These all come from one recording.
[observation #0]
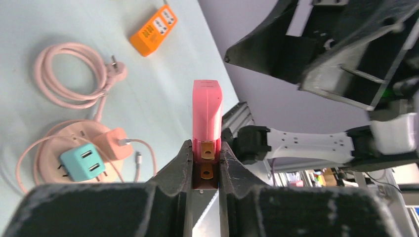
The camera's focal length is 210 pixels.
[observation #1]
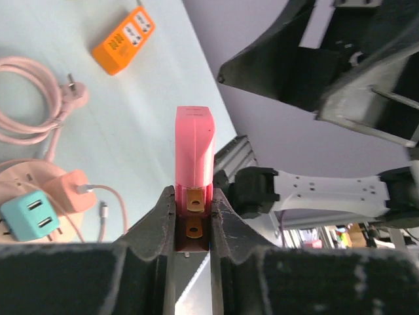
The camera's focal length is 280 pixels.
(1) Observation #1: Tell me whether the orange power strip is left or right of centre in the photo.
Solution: left
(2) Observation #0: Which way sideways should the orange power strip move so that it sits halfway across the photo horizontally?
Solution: right
